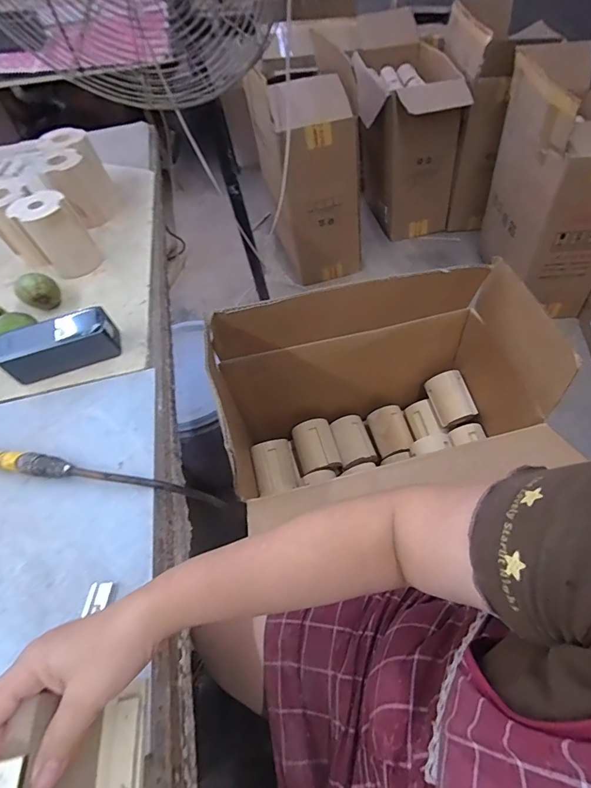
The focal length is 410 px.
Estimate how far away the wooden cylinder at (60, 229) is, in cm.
63.5
